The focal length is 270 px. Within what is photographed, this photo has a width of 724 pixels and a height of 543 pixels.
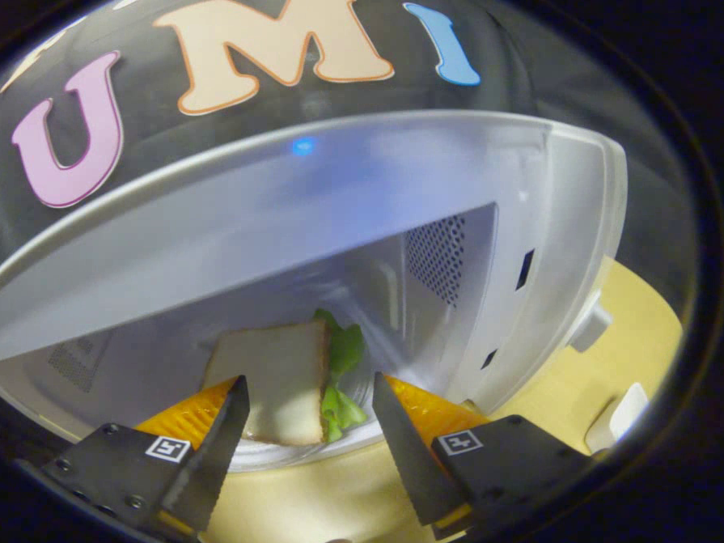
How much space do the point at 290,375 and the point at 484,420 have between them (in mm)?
150

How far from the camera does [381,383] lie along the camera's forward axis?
0.14 meters

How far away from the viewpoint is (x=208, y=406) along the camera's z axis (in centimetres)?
8.9

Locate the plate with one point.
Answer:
[306, 452]

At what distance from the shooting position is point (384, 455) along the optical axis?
17.5cm

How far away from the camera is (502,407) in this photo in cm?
20.0

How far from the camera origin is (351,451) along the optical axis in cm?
18.0

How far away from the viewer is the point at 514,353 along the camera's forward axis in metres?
0.15

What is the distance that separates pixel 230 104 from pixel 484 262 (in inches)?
14.97

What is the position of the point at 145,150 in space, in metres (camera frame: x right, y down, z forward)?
(-0.294, -0.202, 0.232)

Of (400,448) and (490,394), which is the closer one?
(400,448)

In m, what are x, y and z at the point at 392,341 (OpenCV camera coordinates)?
(0.033, 0.080, 0.256)

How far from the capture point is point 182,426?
68 millimetres

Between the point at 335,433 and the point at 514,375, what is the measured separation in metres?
0.15

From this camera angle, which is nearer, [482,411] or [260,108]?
[482,411]

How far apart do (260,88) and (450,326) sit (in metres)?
0.40

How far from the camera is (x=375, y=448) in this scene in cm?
18.2

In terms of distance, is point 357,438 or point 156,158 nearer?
point 357,438
